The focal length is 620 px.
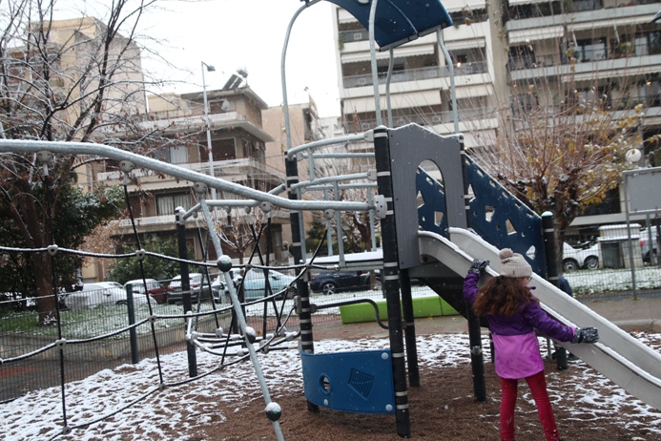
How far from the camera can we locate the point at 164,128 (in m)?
12.3

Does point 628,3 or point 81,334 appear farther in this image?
point 628,3

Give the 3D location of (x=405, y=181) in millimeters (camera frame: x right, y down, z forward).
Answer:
(608, -310, 4976)

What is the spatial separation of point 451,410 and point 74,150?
150 inches

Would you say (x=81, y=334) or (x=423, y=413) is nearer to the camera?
(x=423, y=413)

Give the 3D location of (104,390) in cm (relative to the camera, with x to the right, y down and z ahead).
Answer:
(-275, 207, 752)

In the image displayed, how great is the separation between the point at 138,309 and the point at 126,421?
5.27 metres

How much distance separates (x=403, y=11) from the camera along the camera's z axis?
624cm

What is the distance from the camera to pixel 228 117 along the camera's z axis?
3739 cm

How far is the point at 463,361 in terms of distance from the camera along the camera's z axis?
7.76 m

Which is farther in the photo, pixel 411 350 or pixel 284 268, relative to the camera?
pixel 411 350

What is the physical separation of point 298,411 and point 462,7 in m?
29.6

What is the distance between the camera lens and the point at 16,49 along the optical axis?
12.4m

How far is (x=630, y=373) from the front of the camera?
3.96m

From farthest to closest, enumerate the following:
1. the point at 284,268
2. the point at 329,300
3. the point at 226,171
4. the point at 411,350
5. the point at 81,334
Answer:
1. the point at 226,171
2. the point at 329,300
3. the point at 81,334
4. the point at 411,350
5. the point at 284,268

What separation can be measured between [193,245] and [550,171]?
28203 mm

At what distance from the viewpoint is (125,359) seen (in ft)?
33.6

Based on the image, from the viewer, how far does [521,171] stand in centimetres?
1463

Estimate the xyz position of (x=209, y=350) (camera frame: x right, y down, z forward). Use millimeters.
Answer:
(-1106, 1191, 5645)

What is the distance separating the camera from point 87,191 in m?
19.4

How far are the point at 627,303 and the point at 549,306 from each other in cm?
835

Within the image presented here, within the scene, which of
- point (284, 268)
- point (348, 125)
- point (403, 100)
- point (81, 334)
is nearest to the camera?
point (284, 268)

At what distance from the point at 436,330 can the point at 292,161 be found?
566 cm
